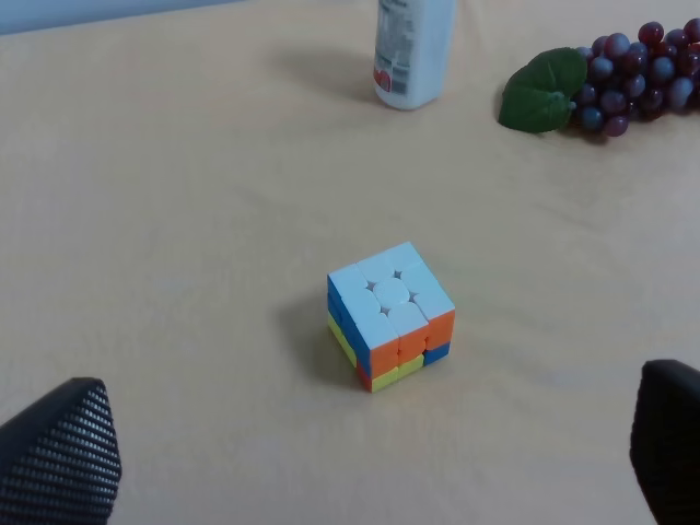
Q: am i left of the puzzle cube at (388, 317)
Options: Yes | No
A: Yes
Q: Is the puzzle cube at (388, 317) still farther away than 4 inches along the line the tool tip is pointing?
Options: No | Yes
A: Yes
